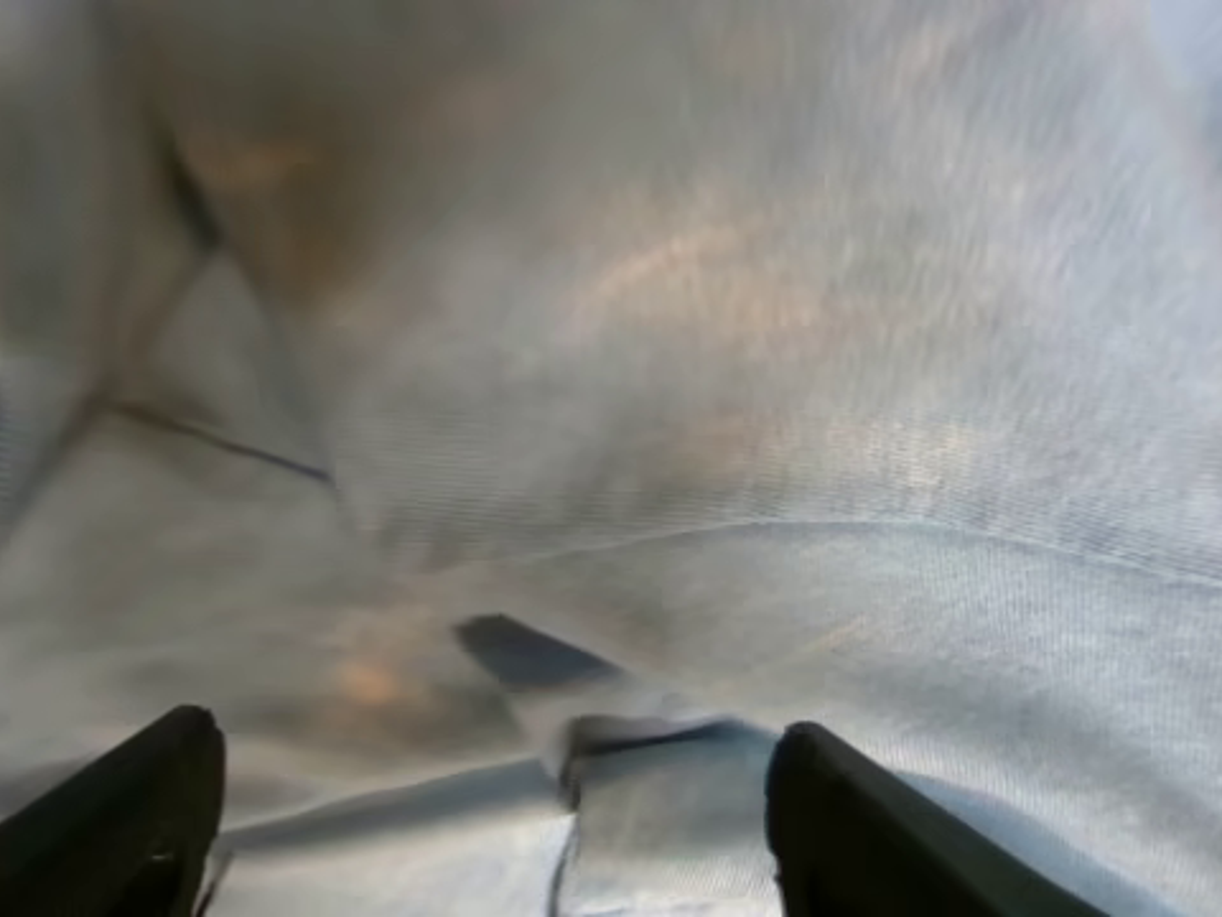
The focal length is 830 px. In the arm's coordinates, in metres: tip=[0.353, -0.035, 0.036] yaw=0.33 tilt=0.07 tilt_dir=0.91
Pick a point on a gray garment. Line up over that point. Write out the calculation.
Gray garment: at (716, 334)
Spot straight below the gripper: (483, 581)
Error right in the image ~ 0.033 m
Error up in the image ~ 0.038 m
Image right, in the arm's axes = (cos(yaw), sin(yaw)) = (cos(0.33), sin(0.33)) = (0.946, 0.324)
Image up, in the arm's axes = (-sin(yaw), cos(yaw)) = (-0.324, 0.946)
Move = error right * image right + error up * image up = 0.033 * (0.946, 0.324) + 0.038 * (-0.324, 0.946) = (0.019, 0.047) m
New position = tip + move = (0.353, -0.035) + (0.019, 0.047) = (0.372, 0.012) m
Length of the move = sqrt(0.019**2 + 0.047**2) = 0.051 m
Lined up to begin with (within 0.02 m)? 0.051 >= 0.02, so no
